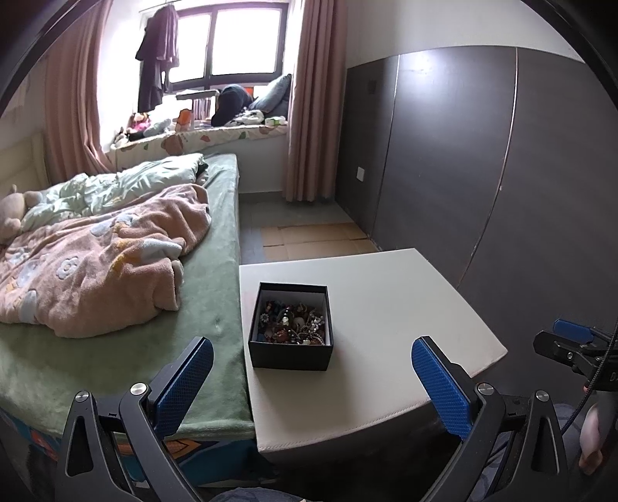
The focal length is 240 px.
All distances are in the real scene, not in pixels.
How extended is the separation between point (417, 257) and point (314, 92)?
4.787ft

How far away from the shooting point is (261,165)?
5.661ft

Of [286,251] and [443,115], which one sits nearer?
[443,115]

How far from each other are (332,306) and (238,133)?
1.65 m

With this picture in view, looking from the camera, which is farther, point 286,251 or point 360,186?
point 360,186

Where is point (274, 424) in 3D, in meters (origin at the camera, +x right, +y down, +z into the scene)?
(-0.043, 0.185, 0.236)

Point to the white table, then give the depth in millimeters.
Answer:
(406,309), 413 millimeters

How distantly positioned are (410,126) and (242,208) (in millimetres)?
1341

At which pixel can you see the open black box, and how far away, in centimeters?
(290,356), 28.4 centimeters

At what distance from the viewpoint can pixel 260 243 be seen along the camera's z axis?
140.5 centimetres

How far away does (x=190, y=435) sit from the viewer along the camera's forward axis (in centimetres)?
20.2

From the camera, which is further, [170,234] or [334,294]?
[170,234]

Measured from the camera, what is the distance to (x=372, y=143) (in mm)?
1295

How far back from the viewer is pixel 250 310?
0.39 m

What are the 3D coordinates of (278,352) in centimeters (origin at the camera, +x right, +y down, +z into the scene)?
(-4.0, 10.4, 27.9)

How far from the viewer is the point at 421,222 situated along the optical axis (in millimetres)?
1011

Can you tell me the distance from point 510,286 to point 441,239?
1.262 ft

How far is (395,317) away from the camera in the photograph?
0.40 metres

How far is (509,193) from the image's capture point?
1.759ft

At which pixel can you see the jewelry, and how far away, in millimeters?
[292, 323], 343 millimeters
